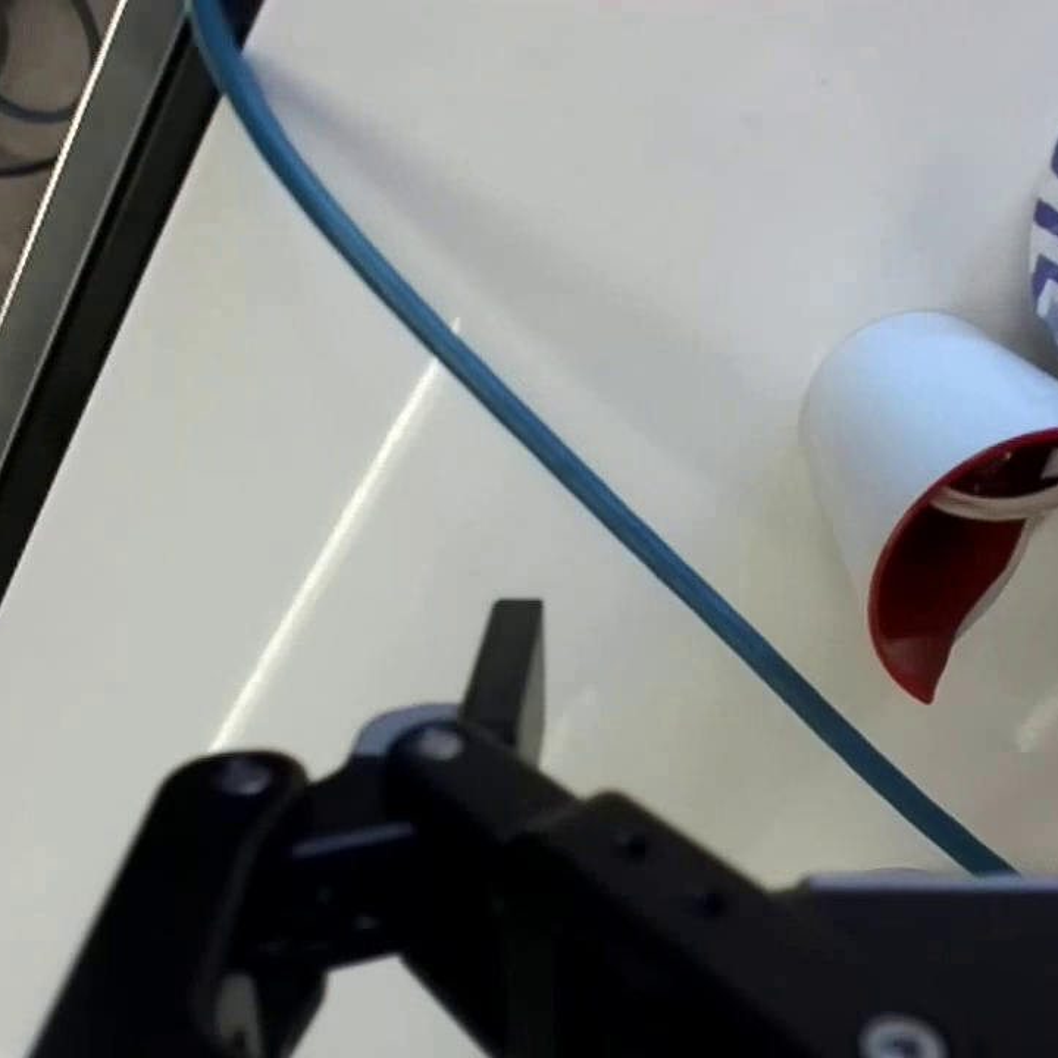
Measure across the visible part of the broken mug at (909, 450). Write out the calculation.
Real span: about 8.6 cm
Edge pixels: (821, 364), (1019, 558)
Span in pixels = sqrt((1019 - 821)^2 + (558 - 364)^2) = 277 px
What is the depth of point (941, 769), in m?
0.456
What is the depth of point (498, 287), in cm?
33.4
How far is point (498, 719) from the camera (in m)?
0.125
